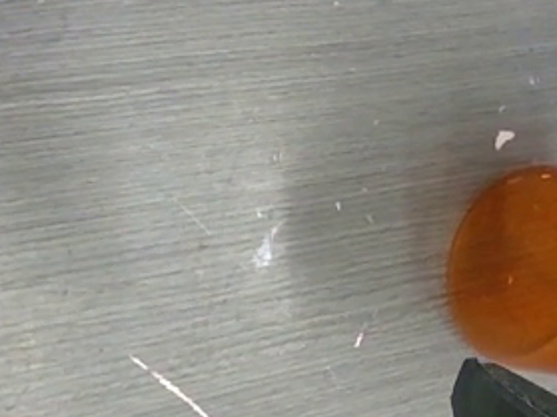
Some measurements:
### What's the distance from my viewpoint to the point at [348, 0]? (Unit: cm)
approximately 34.2 centimeters

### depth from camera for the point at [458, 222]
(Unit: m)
approximately 0.376 meters

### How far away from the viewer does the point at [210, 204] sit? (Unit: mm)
approximately 327 millimeters

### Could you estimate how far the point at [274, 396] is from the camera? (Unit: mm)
approximately 349 millimeters

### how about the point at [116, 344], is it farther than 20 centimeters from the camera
yep

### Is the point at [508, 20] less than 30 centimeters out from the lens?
nope

